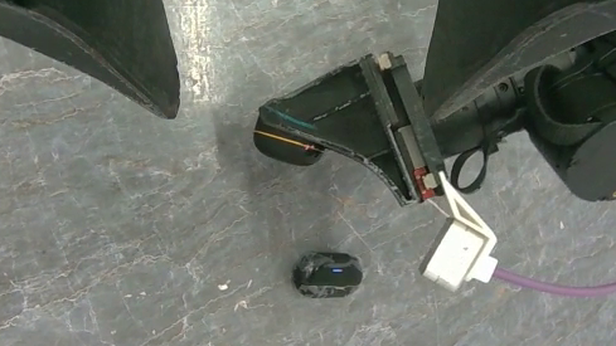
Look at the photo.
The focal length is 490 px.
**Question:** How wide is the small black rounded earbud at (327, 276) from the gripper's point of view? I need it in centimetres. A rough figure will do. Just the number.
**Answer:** 4

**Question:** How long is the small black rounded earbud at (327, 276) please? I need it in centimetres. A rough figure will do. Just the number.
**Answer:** 6

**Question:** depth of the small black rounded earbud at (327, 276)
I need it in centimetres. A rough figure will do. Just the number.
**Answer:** 42

